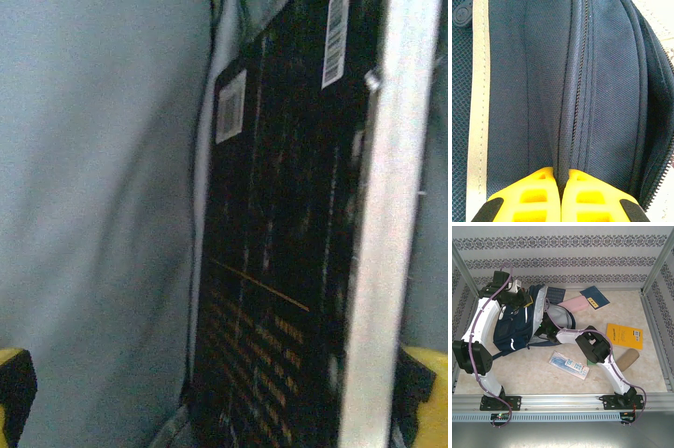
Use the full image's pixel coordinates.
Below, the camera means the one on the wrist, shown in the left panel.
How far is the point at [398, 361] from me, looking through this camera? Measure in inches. 3.5
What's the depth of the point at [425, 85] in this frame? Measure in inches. 3.1
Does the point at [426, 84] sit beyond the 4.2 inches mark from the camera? no
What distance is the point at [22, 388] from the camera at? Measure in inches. 3.4
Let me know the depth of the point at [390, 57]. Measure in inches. 3.1
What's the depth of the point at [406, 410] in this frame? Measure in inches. 3.4
